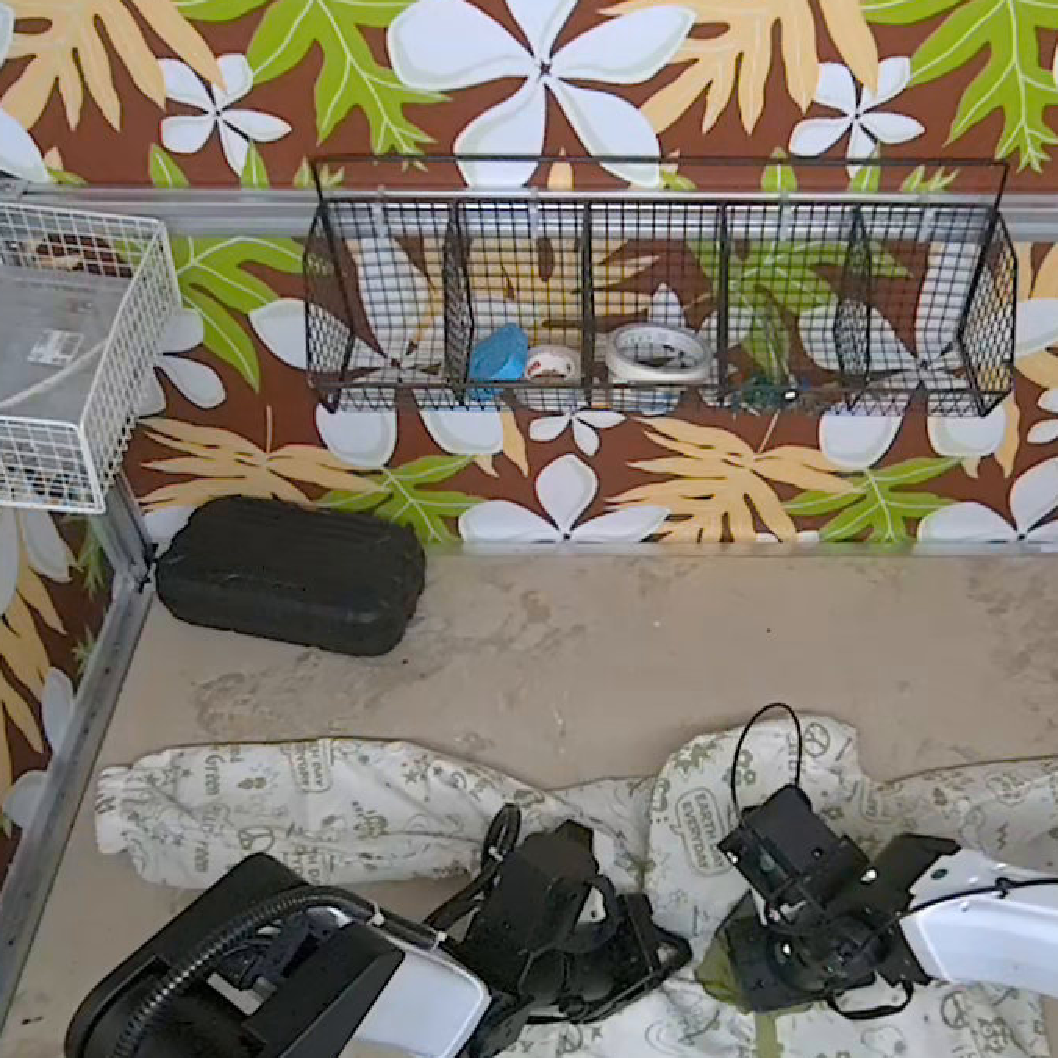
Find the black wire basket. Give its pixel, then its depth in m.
(890, 286), 0.994 m
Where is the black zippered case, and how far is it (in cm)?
(322, 577), 114.0 cm
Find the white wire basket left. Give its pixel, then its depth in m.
(13, 352), 0.880 m
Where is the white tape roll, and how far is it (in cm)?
(635, 352), 100.1 cm
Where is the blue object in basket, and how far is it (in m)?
(499, 357), 0.947 m
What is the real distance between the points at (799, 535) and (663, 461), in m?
0.188
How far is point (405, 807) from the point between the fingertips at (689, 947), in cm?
27.8
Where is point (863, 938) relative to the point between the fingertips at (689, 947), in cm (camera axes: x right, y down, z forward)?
8.5, -7.2, -27.1
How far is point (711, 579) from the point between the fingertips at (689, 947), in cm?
43.4
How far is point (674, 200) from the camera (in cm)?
92.7
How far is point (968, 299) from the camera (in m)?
0.996
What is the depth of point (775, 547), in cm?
127.4
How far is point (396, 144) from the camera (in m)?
0.924
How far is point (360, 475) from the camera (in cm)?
120.1
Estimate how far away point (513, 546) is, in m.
1.274
